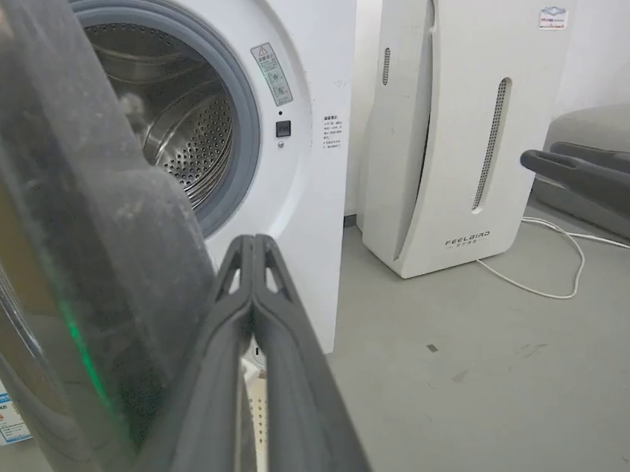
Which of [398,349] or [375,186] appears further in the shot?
[375,186]

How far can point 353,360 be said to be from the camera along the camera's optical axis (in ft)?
2.517

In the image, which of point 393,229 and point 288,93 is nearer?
point 288,93

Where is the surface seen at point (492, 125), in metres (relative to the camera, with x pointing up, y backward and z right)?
(0.245, -0.848, 0.389)

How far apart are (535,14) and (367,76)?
411 mm

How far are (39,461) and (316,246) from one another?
0.573 metres

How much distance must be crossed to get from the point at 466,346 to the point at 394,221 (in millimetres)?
331

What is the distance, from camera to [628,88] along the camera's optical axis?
1511mm

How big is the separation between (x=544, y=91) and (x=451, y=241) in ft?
1.320

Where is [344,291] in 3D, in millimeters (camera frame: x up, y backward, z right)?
(-144, -962, 70)

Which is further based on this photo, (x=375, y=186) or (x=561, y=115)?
(x=561, y=115)

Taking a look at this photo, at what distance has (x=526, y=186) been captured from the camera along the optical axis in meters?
1.000

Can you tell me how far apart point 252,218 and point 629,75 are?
1704 millimetres

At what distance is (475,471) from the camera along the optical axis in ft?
1.923

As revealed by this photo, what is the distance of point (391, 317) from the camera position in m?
0.886

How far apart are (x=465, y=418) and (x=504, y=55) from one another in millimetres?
706

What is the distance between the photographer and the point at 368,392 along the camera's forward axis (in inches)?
27.68

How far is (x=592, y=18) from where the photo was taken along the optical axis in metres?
1.283

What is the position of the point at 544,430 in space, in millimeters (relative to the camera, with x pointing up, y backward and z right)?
(-326, -655, 381)

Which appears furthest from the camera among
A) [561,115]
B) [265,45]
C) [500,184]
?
[561,115]

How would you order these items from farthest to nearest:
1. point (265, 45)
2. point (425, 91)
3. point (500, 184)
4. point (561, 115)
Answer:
point (561, 115), point (500, 184), point (425, 91), point (265, 45)

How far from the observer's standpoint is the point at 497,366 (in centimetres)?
77.5

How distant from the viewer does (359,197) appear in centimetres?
119.8
